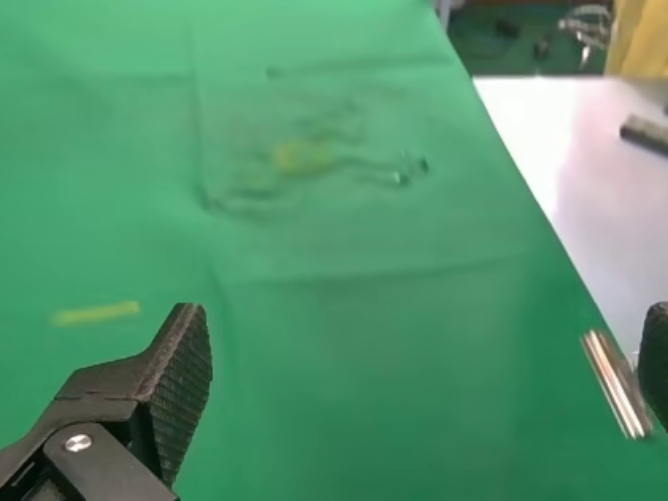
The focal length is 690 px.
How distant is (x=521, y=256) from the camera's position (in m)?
0.488

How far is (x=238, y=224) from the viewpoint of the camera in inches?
19.62

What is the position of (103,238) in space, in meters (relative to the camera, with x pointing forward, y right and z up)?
(0.484, -0.155, 0.007)

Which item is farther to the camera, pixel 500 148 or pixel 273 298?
pixel 500 148

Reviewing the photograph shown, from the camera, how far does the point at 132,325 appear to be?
43.1 cm

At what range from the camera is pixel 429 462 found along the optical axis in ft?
1.220

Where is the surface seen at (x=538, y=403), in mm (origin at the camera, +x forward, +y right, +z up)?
(401, 123, -92)

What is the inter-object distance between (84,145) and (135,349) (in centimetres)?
21.0

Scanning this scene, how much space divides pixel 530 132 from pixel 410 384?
460 mm

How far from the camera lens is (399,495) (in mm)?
357

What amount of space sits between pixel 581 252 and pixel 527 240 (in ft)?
0.539

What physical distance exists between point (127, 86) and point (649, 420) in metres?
0.491

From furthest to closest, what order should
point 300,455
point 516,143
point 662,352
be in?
point 516,143, point 300,455, point 662,352

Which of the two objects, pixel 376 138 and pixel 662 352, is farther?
pixel 376 138

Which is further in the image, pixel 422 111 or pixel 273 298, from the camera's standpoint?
pixel 422 111

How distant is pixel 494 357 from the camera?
0.424 meters

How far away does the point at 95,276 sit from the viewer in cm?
45.8

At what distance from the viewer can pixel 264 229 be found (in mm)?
496

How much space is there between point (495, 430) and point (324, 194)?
0.738 feet

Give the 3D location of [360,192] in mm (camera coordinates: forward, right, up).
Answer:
(529, 21, 43)

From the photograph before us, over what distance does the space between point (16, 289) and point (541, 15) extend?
2536 mm

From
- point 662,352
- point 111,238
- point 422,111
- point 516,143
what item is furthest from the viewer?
point 516,143

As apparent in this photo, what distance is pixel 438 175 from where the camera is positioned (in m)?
0.551
